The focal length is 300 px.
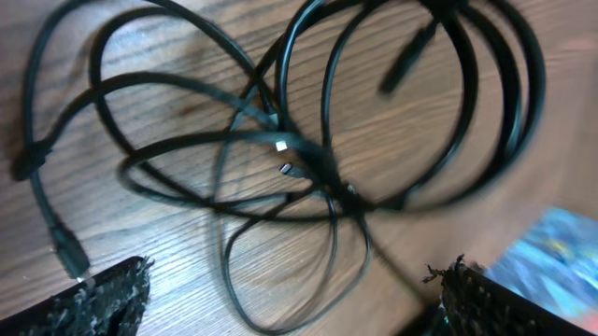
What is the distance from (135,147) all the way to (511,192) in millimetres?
645

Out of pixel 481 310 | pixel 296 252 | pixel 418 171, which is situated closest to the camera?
pixel 481 310

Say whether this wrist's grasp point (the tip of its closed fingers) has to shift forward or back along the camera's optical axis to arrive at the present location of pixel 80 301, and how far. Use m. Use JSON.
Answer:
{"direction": "back", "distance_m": 0.029}

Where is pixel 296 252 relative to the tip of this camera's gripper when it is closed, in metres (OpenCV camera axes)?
(-0.002, 0.046, 0.195)

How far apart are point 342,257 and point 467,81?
0.864 ft

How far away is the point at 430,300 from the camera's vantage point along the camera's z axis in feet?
1.671

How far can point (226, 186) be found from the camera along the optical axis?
0.743 ft

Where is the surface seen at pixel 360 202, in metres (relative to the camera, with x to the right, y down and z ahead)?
(0.064, 0.035, 0.322)

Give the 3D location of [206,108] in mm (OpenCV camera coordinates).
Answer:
(-62, -40, 200)

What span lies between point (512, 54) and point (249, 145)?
410mm

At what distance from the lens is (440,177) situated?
0.405 meters

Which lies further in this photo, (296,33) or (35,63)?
(296,33)

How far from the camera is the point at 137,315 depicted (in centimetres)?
8.9

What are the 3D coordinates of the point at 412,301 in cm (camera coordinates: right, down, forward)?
(17.6, 20.9, 47.2)

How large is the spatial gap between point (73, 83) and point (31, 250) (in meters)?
0.097

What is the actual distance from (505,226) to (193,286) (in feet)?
2.084

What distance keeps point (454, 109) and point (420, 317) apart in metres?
0.342

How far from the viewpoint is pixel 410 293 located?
459 millimetres

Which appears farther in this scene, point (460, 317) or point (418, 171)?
point (418, 171)

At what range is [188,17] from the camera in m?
0.178

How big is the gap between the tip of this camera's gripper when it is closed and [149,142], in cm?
13.9

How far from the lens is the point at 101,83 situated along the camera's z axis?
16.4cm

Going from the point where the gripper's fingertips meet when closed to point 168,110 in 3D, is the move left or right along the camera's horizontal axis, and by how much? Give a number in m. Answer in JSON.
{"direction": "left", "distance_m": 0.080}

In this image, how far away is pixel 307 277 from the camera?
0.311 meters

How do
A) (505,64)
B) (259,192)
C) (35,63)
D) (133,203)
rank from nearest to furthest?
(35,63) < (133,203) < (259,192) < (505,64)

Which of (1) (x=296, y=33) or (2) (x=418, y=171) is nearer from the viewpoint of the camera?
(1) (x=296, y=33)

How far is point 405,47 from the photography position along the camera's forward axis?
29.0 cm
